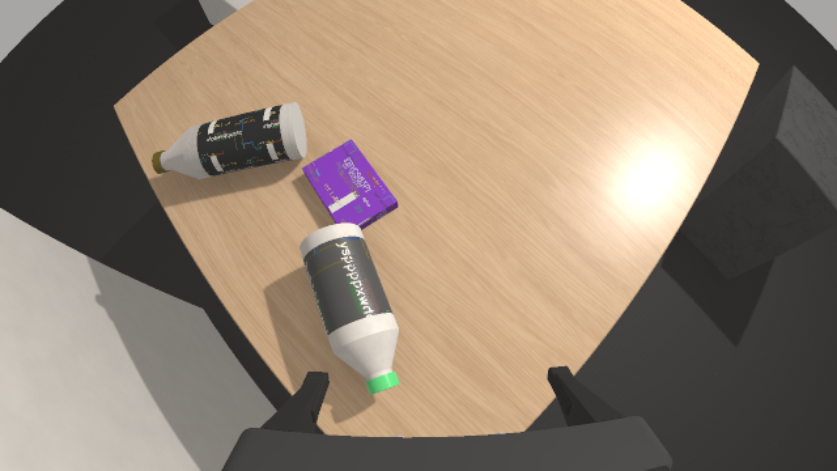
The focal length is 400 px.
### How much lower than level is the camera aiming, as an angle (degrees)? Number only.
69

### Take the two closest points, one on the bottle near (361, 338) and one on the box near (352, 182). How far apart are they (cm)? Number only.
0.8

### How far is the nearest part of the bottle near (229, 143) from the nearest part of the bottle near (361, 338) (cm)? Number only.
11.8

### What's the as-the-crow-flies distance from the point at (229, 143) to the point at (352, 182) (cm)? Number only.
15.5

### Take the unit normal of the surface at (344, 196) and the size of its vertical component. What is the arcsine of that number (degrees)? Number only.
90

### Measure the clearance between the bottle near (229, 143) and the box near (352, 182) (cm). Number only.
1.1

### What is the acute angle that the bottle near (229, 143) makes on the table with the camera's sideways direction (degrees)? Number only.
9

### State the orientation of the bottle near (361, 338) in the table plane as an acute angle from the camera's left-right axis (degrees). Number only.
68

